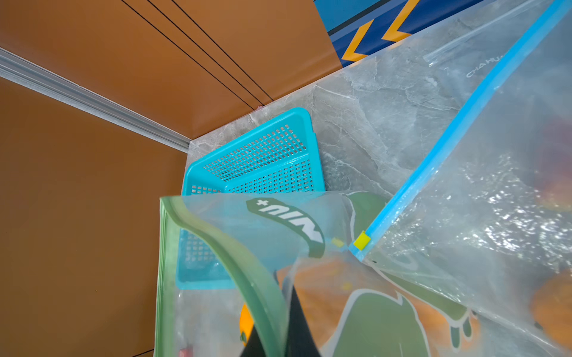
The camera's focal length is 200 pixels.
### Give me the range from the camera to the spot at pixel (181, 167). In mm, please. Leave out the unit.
769

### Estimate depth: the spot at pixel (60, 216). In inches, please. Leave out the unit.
19.2

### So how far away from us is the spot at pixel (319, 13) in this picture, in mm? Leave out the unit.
368

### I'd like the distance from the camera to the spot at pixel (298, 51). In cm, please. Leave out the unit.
43.7

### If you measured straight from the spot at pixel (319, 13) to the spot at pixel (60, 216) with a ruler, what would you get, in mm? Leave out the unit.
723

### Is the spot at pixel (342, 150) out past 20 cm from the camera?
Yes

